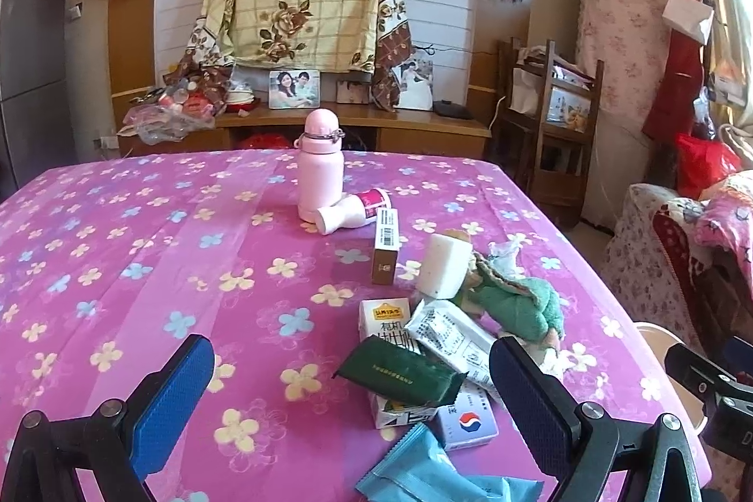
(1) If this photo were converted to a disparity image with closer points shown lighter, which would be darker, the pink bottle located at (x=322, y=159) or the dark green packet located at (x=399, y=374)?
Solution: The pink bottle.
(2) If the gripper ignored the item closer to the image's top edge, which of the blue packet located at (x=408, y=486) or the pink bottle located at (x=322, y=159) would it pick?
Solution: The blue packet.
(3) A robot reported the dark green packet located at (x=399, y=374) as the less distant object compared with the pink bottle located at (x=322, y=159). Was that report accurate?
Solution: Yes.
